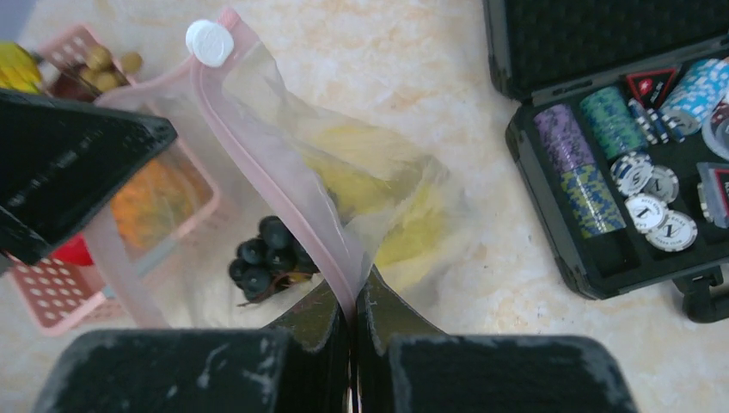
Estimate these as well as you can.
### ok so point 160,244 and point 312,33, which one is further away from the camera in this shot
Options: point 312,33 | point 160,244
point 312,33

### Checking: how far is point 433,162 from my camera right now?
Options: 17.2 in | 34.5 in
17.2 in

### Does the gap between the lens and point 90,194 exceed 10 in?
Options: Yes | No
No

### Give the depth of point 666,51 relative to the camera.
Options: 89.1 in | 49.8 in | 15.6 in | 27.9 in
15.6 in

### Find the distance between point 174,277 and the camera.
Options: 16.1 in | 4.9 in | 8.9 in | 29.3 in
16.1 in

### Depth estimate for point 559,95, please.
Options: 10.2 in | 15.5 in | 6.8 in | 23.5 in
15.5 in

